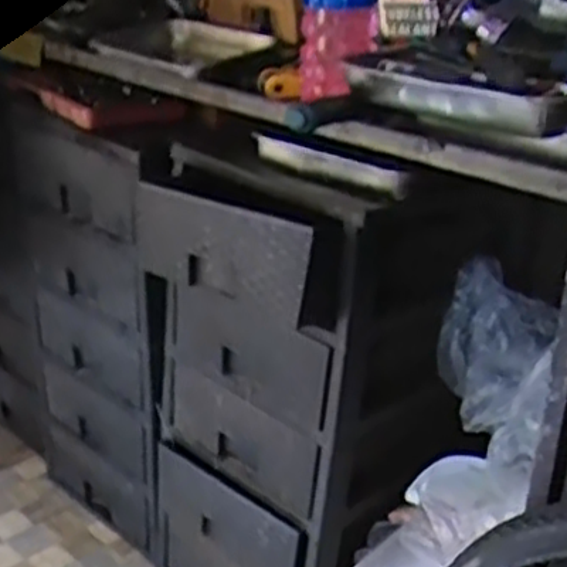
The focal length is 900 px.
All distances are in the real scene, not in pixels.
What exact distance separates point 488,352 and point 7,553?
3.161ft

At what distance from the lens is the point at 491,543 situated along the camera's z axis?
90.6cm

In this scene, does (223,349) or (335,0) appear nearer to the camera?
(335,0)

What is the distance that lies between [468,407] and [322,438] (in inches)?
8.13

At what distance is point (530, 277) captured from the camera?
1.422 m

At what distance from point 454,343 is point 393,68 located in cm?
48.1

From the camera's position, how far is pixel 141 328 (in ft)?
4.605

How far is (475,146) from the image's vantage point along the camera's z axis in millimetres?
870

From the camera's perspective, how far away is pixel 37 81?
150.3cm

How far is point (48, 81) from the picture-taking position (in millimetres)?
1490

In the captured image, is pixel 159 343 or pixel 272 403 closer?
pixel 272 403

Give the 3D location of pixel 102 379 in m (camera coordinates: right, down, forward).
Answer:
(-0.311, 0.165, 1.544)

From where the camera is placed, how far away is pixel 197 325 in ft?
4.269

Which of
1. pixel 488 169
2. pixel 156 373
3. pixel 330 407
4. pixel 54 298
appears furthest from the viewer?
pixel 54 298

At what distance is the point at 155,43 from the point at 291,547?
0.775 metres

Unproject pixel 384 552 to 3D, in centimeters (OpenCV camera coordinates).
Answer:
(14.9, 39.6, 132.0)

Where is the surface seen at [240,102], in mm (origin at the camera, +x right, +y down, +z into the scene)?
(-54, -223, 1126)

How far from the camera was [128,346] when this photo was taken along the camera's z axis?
1.451 metres

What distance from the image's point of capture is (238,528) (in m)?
1.345

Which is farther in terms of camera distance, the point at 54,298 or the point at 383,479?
the point at 54,298

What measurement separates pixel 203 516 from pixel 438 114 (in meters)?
0.798

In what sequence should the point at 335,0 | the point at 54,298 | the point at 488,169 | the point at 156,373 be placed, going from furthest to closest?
1. the point at 54,298
2. the point at 156,373
3. the point at 335,0
4. the point at 488,169

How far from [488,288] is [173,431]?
54.8 cm
